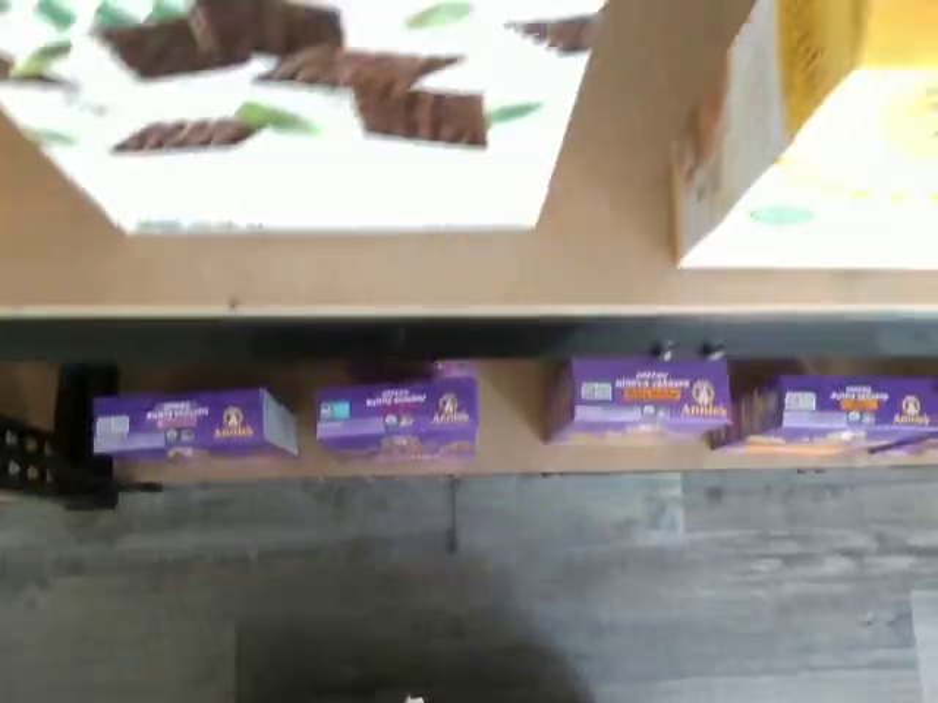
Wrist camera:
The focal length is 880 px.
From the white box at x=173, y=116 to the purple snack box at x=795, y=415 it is 0.660 m.
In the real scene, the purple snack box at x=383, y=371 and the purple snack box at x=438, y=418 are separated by 0.178 m, point to point.
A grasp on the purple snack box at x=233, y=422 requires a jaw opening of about 0.050 m.
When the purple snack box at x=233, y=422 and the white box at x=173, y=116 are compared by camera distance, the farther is the purple snack box.
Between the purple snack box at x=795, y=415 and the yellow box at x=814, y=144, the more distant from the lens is the purple snack box.
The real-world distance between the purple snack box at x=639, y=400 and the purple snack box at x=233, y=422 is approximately 0.347 m.
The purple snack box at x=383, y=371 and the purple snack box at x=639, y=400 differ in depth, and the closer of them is the purple snack box at x=639, y=400.
